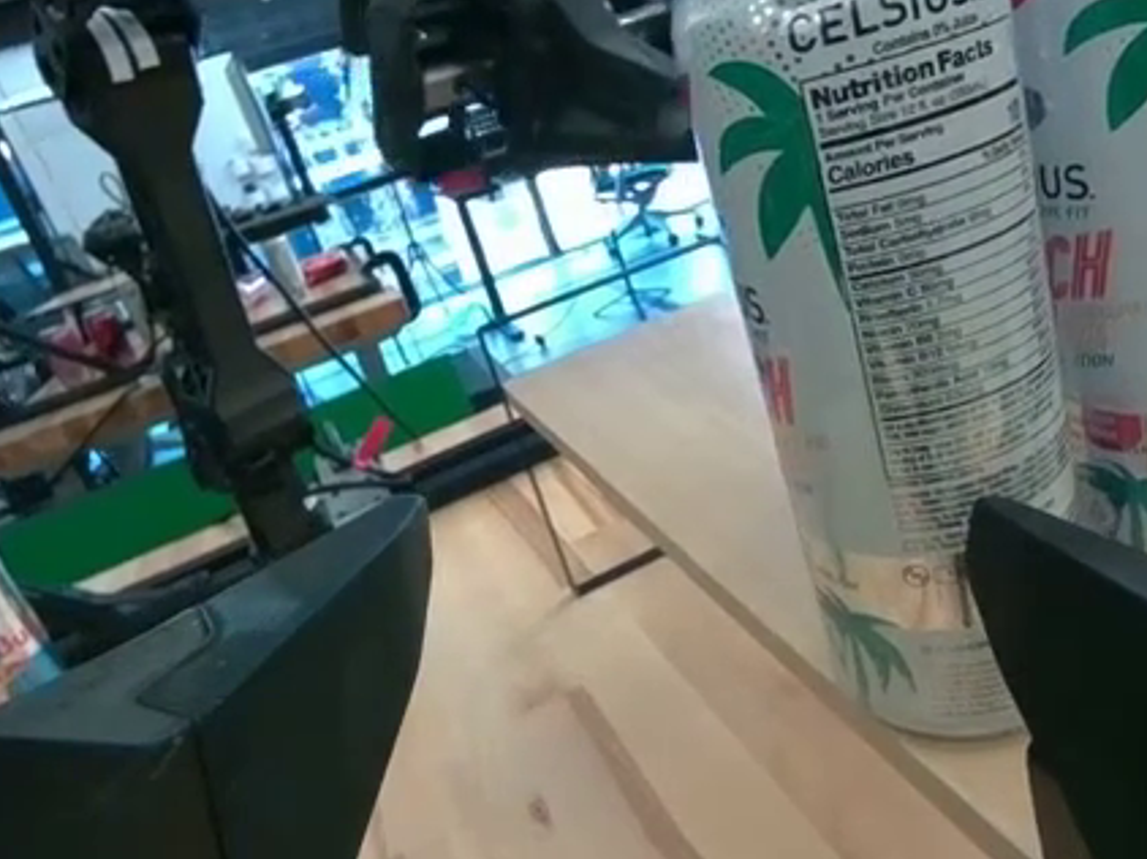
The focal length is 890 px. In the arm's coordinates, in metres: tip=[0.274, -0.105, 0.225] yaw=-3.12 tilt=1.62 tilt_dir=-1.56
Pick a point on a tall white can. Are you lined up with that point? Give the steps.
Tall white can: pixel (917, 319)
Where the gripper would land if lowered straight down: below the picture
Offset right in the picture ≈ 0.039 m
Offset up in the picture ≈ 0.045 m
Picture right, in the arm's axes = (cos(yaw), sin(yaw)) = (cos(-3.12), sin(-3.12)) = (-1.000, -0.022)
Picture up, in the arm's axes = (-sin(yaw), cos(yaw)) = (0.022, -1.000)
Move = offset right × picture right + offset up × picture up = 0.039 × (-1.000, -0.022) + 0.045 × (0.022, -1.000) = (-0.038, -0.046) m
New position = tip + move = (0.274, -0.105) + (-0.038, -0.046) = (0.236, -0.151) m
Length of the move = √((-0.038)² + (-0.046)²) = 0.060 m
Lined up (within 0.02 m)? 0.060 ≥ 0.02, so no
